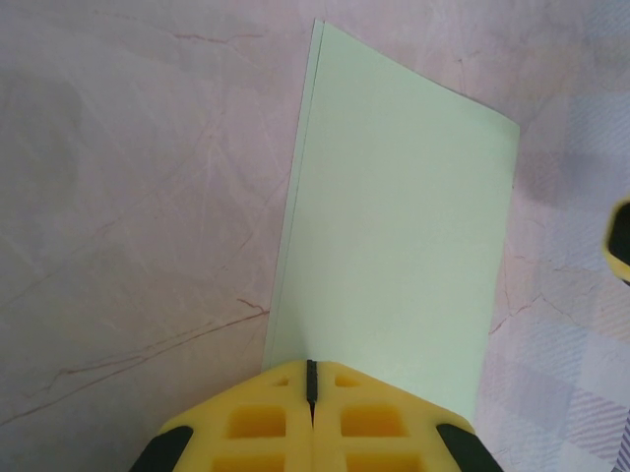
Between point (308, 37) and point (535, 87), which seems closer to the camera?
point (308, 37)

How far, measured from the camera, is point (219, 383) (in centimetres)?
7.9

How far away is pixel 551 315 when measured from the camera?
21.2 centimetres

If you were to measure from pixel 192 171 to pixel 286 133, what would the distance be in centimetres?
2.2

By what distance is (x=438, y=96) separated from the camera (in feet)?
0.360

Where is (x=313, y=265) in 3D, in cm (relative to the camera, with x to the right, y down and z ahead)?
(0.1, 0.7, 9.0)

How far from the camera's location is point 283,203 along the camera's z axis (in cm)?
8.2

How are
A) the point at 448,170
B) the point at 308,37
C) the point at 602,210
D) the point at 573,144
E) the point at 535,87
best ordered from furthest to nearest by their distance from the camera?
the point at 602,210 > the point at 573,144 > the point at 535,87 > the point at 448,170 > the point at 308,37

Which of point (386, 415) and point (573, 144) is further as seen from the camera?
point (573, 144)

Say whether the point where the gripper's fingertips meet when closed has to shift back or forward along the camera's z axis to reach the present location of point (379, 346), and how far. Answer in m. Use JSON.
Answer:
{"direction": "forward", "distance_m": 0.020}

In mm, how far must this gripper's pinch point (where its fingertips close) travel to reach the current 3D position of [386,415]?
26

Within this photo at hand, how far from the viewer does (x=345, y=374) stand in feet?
0.267

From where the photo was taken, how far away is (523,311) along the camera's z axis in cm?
18.3

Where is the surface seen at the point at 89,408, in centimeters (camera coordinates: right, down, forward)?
(-3.7, 2.8, 6.4)

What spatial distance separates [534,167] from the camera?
6.34 inches

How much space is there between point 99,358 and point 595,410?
1.387 ft

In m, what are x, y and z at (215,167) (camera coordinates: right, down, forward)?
(-0.017, -0.013, 0.070)

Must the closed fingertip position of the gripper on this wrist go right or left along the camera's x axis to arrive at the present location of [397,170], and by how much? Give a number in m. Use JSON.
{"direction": "right", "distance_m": 0.023}

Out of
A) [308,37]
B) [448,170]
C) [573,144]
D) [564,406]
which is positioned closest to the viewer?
[308,37]

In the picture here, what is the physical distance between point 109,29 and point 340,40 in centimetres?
4.7

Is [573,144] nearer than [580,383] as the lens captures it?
Yes

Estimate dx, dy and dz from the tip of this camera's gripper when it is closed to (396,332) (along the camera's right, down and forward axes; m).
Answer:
(0.026, -0.006, 0.024)

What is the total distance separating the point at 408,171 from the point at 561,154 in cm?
11.8

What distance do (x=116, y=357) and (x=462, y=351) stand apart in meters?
0.126

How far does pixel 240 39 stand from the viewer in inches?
2.72

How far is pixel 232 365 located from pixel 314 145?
5.0cm

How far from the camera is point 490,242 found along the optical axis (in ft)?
0.483
